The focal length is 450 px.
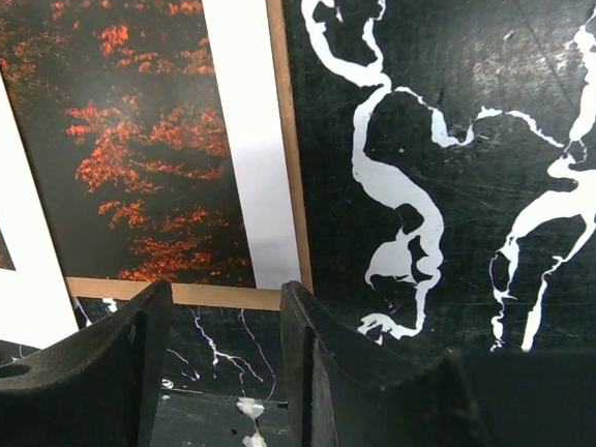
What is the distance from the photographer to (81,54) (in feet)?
0.408

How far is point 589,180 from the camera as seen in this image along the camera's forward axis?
12.3cm

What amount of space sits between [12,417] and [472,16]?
0.380 feet

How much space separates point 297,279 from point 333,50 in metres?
0.075

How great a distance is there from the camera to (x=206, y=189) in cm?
14.1

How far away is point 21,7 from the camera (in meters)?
0.120

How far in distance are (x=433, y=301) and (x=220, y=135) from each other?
3.42 inches

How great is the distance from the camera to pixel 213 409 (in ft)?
0.708

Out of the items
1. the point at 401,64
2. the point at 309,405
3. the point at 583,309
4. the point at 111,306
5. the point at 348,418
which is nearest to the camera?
the point at 348,418

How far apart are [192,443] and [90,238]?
0.140m

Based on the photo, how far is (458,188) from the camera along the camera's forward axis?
13.0 centimetres

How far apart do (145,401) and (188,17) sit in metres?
0.098

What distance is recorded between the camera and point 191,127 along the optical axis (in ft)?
0.429

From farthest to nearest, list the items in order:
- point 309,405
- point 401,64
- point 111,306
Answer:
point 111,306 → point 401,64 → point 309,405

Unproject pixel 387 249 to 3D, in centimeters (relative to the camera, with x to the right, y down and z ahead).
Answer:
(2.7, 0.8, 14.4)

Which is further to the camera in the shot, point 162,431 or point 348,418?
point 162,431

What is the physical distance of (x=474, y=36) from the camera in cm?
10.9

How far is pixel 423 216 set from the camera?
136mm

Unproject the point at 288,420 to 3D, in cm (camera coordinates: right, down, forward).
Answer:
(-0.5, 9.3, 21.0)

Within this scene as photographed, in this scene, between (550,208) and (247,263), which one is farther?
(247,263)

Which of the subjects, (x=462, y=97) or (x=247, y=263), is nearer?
(x=462, y=97)

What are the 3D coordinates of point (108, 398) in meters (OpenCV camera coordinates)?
(-0.034, 0.031, 0.076)
